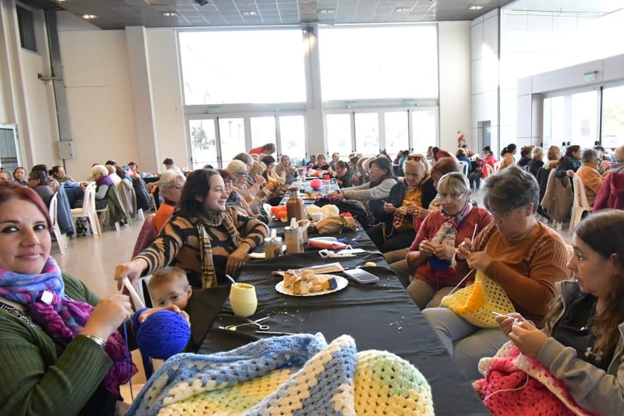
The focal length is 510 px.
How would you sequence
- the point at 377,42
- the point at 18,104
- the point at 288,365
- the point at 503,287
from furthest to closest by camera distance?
the point at 377,42
the point at 18,104
the point at 503,287
the point at 288,365

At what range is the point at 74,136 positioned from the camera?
13.8m

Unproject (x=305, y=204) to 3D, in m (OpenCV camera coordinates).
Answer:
(-0.05, -0.03, 4.72)

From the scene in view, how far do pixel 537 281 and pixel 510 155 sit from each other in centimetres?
663

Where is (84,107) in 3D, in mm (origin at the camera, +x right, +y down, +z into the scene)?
(-5845, -2607, 13781)

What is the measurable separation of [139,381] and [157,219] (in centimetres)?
98

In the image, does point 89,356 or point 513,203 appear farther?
point 513,203

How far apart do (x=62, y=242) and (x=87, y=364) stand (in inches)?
256

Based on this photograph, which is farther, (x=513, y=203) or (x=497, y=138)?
(x=497, y=138)

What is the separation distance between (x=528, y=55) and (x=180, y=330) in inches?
510

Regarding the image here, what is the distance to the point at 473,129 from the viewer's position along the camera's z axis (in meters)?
14.2

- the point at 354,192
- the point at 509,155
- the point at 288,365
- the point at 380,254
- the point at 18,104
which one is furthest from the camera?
the point at 18,104

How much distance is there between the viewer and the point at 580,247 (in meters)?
1.35

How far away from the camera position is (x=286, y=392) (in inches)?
38.1

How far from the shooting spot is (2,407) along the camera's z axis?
105cm

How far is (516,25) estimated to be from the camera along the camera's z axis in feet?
40.1

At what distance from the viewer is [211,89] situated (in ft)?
47.3

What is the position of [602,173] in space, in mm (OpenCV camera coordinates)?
(4261, -501, 7094)

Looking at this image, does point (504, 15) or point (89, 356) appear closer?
point (89, 356)

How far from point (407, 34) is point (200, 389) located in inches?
564

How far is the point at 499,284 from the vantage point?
199 centimetres

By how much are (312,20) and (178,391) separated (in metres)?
13.5

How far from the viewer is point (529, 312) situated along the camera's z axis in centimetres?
196
